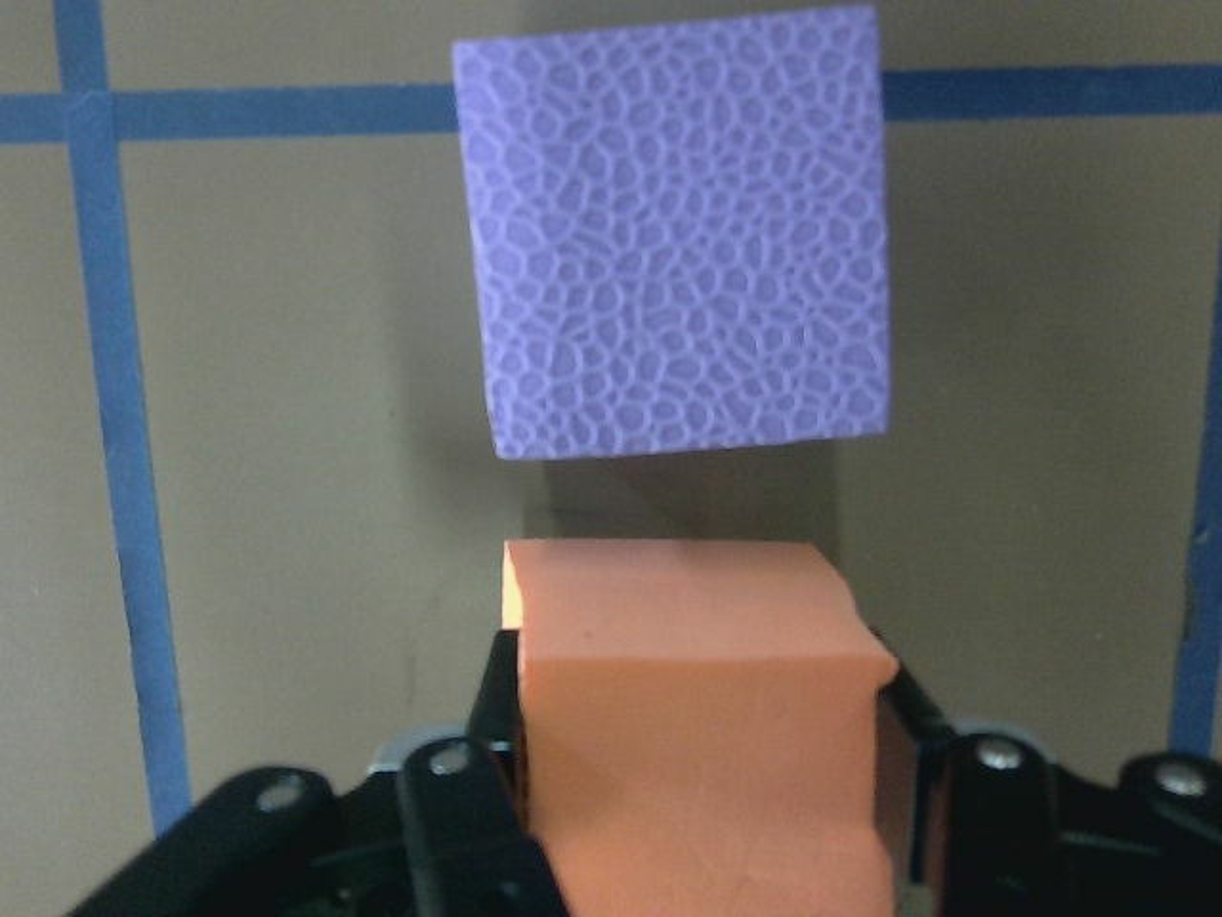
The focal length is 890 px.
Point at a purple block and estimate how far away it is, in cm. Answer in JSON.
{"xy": [676, 180], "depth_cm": 12.3}
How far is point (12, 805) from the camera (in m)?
0.210
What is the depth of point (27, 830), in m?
0.211
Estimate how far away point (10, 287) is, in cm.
18.7
